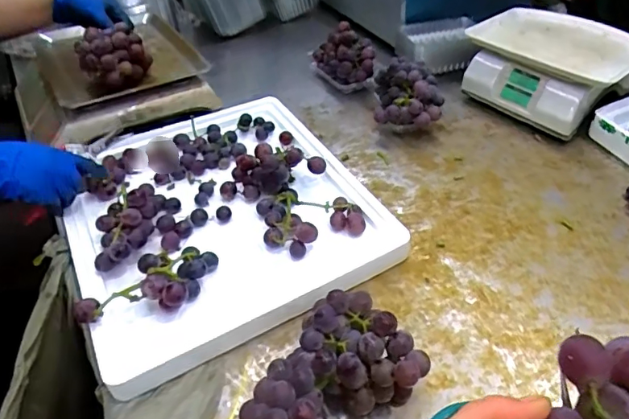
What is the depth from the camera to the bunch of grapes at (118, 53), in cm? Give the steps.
Opposite edges: (77, 57), (152, 57)
Physical size across the line of sight: about 13.2 cm
Size in the image = 152 - 77 = 75 px
Focal length: about 490 px
Depth = focal length * physical size / size in the image = 490 * 13.2 / 75 = 86.2 cm
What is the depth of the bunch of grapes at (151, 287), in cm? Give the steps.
Opposite edges: (75, 320), (218, 258)
Physical size across the line of sight: about 18.7 cm
Size in the image = sqrt((218 - 75)^2 + (320 - 258)^2) = 156 px
Depth = focal length * physical size / size in the image = 490 * 18.7 / 156 = 58.7 cm
